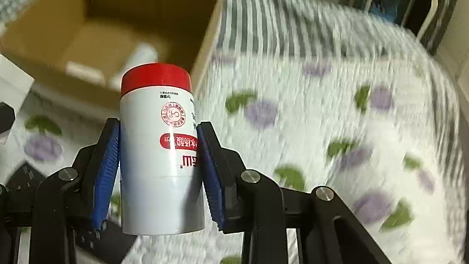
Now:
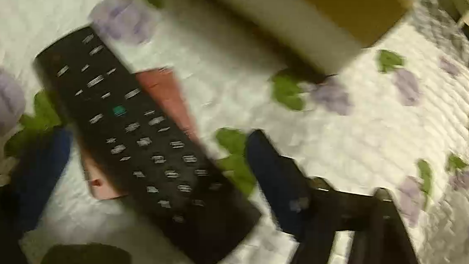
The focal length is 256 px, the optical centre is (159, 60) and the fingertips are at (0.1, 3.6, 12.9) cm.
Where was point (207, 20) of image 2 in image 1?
[92, 133]
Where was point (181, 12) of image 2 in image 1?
[73, 133]
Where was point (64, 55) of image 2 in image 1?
[17, 182]
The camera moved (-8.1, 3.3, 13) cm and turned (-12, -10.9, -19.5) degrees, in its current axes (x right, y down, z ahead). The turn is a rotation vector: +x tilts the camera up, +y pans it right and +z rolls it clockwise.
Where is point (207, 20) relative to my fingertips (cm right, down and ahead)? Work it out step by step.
Match in image 1: (92, 133)
Lens distortion: too large to triangulate
Estimated depth ≈ 19.5 cm
Right of the camera = (x − centre x) × depth / focal length = (207 − 159) × 19.5 / 256 = 3.7 cm
Down from the camera = (y − centre y) × depth / focal length = (20 − 60) × 19.5 / 256 = -3.0 cm
Offset = (right, down, depth) − fingertips = (3.7, -3.0, 19.5) − (0.1, 3.6, 12.9) = (3.6, -6.6, 6.6) cm
Between the fingers? no
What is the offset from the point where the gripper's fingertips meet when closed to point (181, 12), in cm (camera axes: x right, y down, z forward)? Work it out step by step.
Match in image 1: (73, 133)
Lens distortion: too large to triangulate
Estimated depth ≈ 19.8 cm
Right of the camera = (x − centre x) × depth / focal length = (181 − 159) × 19.8 / 256 = 1.7 cm
Down from the camera = (y − centre y) × depth / focal length = (12 − 60) × 19.8 / 256 = -3.7 cm
Offset = (right, down, depth) − fingertips = (1.7, -3.7, 19.8) − (0.1, 3.6, 12.9) = (1.6, -7.3, 6.9) cm
Between the fingers? no
